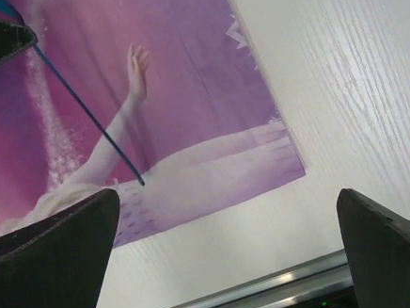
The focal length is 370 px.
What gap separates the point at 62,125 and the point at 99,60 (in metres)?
0.073

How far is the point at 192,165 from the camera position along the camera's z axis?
0.337 metres

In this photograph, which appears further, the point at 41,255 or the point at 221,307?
the point at 221,307

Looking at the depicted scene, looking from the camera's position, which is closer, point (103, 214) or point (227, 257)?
point (103, 214)

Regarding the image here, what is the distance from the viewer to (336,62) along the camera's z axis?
29.0cm

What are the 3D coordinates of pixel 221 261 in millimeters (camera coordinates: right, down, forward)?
(17, 105, 363)

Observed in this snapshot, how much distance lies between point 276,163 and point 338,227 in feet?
0.275

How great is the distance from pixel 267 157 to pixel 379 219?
8.58 inches

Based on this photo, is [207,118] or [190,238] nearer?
[207,118]

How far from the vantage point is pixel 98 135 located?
0.348 meters

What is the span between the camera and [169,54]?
312 millimetres

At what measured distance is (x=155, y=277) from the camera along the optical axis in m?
0.383

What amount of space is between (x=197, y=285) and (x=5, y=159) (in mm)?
225

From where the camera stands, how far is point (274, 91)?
1.008 feet

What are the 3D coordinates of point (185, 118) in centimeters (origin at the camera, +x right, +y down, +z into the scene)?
(-1.6, -3.1, 32.6)

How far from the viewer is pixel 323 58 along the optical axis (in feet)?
0.956

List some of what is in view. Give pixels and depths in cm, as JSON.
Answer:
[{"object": "plain white tabletop", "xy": [387, 54], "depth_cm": 28.1}]

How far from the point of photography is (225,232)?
0.353 meters
